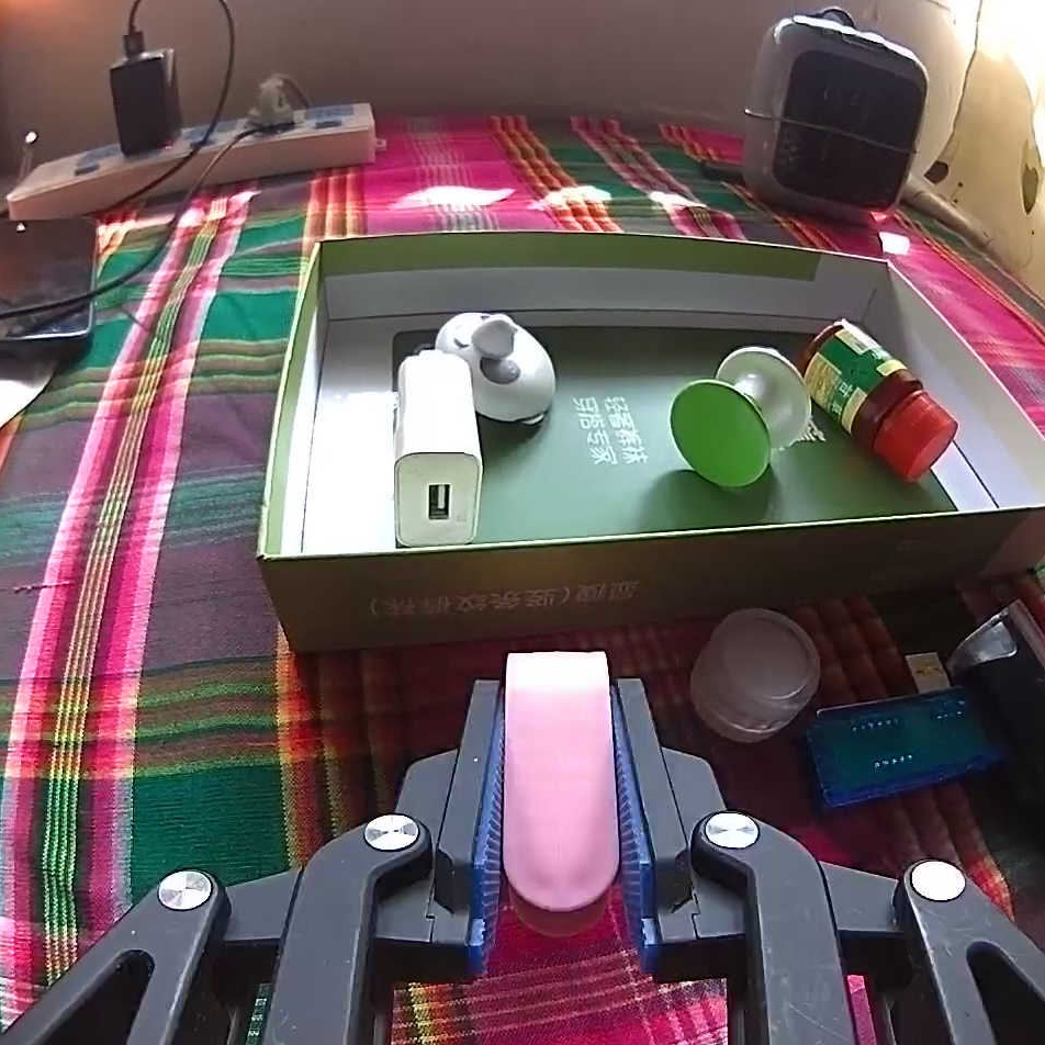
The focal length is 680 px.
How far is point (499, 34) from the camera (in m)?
0.443
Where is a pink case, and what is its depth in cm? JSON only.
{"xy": [561, 813], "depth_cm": 9.7}
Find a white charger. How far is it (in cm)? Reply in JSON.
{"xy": [439, 467], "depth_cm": 15.3}
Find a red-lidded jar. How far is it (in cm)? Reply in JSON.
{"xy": [884, 407], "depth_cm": 20.2}
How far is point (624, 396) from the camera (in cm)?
22.5
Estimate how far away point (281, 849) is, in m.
0.120
